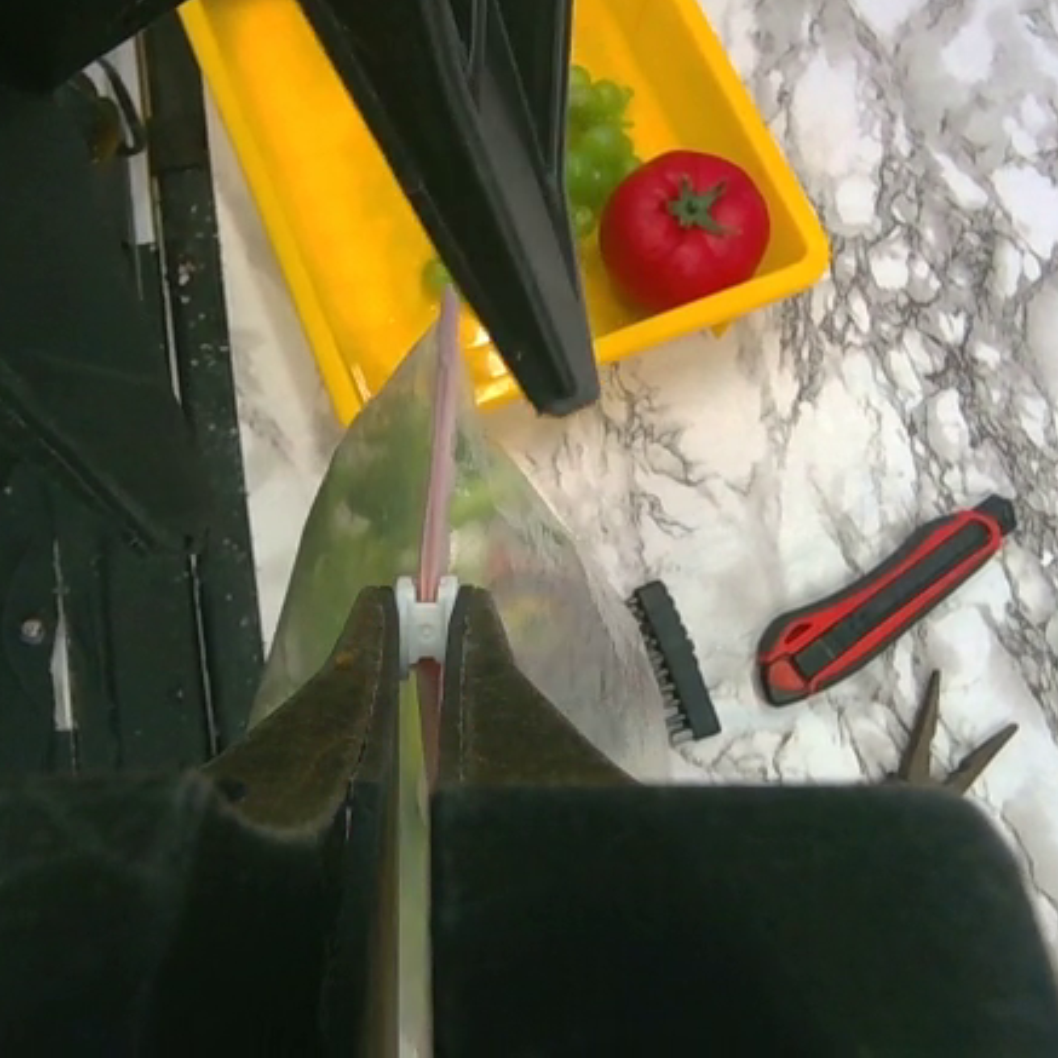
The red tomato is roughly 7.8 cm across.
The red tomato sits 44.6 cm from the camera.
